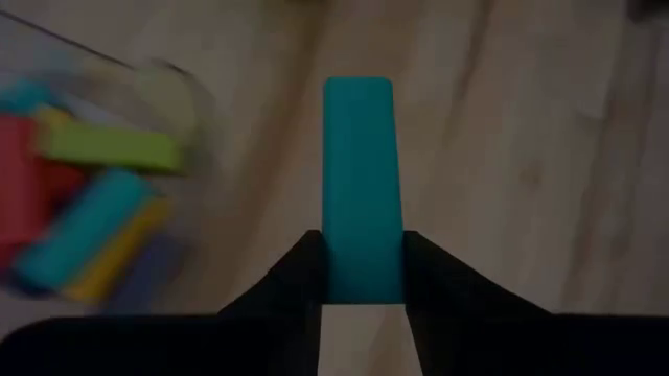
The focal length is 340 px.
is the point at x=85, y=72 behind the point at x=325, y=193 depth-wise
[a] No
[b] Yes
b
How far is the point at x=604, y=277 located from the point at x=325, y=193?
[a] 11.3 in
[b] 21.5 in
a
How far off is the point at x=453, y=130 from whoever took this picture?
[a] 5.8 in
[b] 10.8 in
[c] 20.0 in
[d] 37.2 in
b
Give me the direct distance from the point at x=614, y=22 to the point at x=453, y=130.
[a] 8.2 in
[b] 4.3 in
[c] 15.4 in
a
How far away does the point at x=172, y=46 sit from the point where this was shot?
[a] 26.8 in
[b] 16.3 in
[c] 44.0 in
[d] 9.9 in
d
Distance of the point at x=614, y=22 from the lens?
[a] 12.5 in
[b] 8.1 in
a
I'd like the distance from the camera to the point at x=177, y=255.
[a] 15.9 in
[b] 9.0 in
b
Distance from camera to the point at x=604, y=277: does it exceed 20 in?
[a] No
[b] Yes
a
